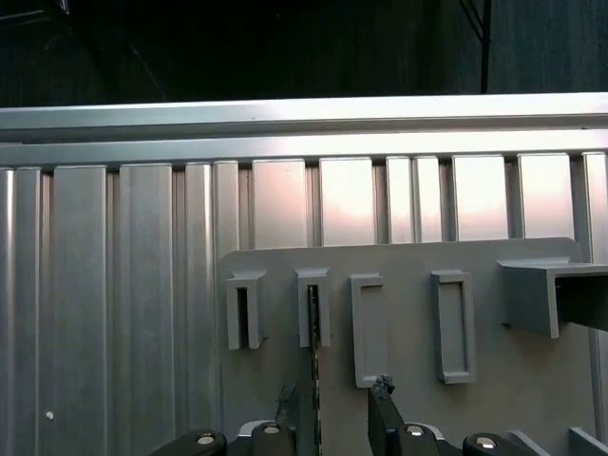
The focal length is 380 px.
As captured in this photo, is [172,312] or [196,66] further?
[196,66]

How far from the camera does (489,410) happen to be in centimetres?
21.1

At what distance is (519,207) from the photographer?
224 mm

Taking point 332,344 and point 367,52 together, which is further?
point 367,52

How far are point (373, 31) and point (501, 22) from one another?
363mm

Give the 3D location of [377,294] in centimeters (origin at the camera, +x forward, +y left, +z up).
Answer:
(20.4, -4.1, -3.4)

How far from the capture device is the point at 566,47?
3.435ft

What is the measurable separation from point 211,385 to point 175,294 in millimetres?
56

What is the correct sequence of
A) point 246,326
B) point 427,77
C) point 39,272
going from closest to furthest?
point 246,326 < point 39,272 < point 427,77

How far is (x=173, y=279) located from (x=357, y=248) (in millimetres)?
108

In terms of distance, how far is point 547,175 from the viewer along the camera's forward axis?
22.4 centimetres

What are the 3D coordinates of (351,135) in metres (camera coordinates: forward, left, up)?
(0.223, -0.029, 0.058)

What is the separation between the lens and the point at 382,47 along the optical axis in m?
1.037

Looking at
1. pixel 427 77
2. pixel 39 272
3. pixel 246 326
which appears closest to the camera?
pixel 246 326

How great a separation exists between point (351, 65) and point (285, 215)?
3.085 ft

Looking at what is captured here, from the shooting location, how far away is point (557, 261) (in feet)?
0.697

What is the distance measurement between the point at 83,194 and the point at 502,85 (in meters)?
1.125

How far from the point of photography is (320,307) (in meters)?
0.191

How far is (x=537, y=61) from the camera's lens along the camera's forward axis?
1.041 meters

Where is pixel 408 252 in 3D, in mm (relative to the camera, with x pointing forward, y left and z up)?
(214, -60, -11)

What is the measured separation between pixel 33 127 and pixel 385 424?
9.64 inches

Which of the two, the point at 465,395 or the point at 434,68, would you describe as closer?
the point at 465,395

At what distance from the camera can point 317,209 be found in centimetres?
22.4
